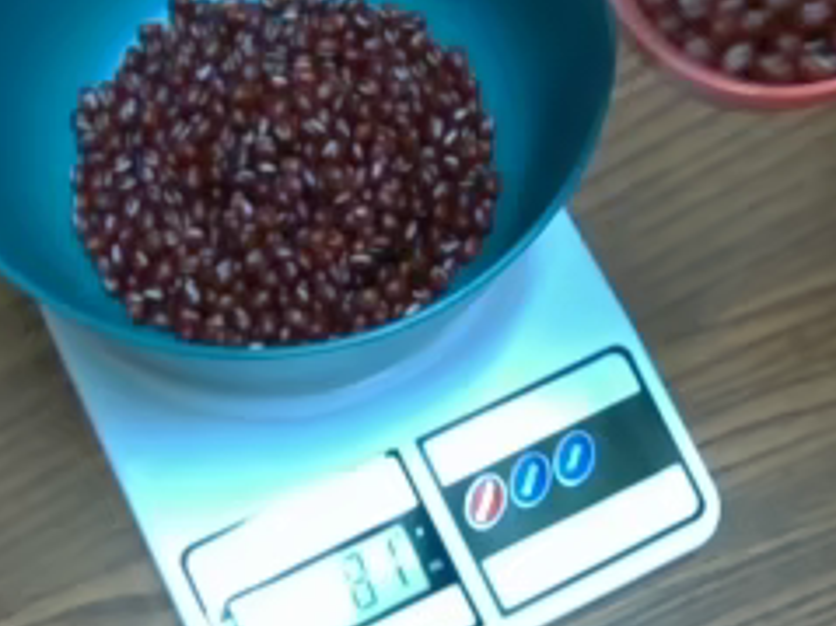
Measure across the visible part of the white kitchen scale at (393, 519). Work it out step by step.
Physical size ≈ 15.1 cm
Opposite edges: (151, 544), (632, 326)
Size in the image = √((632 − 151)² + (544 − 326)²) = 528 px
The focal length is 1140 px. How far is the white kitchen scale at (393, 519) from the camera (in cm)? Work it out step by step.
Depth = focal length × physical size / size in the image = 1140 × 15.1 / 528 = 32.6 cm
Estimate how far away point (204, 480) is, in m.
0.317
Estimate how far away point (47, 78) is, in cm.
31.0
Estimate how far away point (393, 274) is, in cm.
30.3
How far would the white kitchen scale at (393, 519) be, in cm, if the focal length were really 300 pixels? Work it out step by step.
Depth = focal length × physical size / size in the image = 300 × 15.1 / 528 = 8.6 cm
